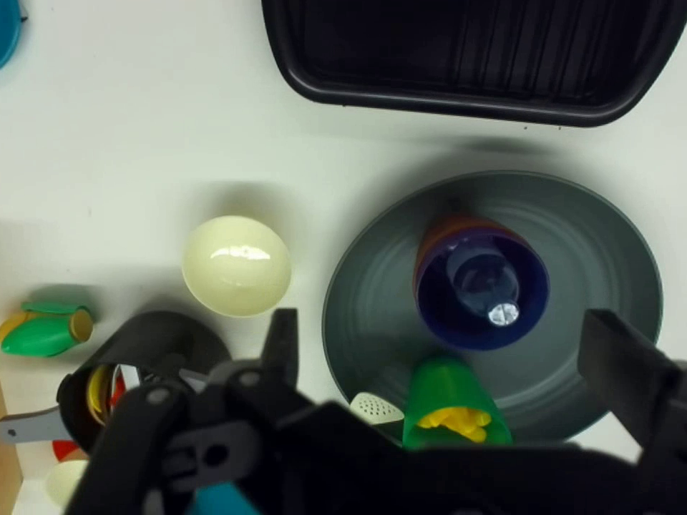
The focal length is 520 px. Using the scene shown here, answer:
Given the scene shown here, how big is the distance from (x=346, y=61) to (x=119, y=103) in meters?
0.169

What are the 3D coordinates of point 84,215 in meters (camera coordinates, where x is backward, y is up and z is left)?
(-0.419, 0.034, 0.208)

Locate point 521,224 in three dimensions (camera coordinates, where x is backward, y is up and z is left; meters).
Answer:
(-0.394, 0.025, -0.133)

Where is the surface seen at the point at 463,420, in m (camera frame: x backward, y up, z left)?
(-0.409, -0.127, -0.093)

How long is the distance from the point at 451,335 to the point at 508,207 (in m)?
0.116

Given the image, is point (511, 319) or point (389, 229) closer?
point (511, 319)

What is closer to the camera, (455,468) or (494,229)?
(455,468)

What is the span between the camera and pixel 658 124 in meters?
0.374

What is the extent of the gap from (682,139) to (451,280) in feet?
0.684

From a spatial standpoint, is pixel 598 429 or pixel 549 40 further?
pixel 598 429

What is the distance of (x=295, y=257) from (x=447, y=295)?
0.142m

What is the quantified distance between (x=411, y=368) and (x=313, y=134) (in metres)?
0.213

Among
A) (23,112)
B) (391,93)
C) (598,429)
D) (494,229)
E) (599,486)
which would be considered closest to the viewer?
(599,486)

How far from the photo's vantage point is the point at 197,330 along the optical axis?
16.55 inches

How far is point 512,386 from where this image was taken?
45.7 cm

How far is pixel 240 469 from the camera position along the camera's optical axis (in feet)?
0.381

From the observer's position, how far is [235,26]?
14.16 inches

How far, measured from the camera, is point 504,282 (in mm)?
296

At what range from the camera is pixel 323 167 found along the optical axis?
1.299ft

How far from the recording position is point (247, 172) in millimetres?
399

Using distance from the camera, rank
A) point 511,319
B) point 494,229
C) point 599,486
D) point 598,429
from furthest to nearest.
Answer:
point 598,429 > point 494,229 > point 511,319 > point 599,486

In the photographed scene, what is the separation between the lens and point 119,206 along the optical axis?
0.415 metres

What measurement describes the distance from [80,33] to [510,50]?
0.297 m
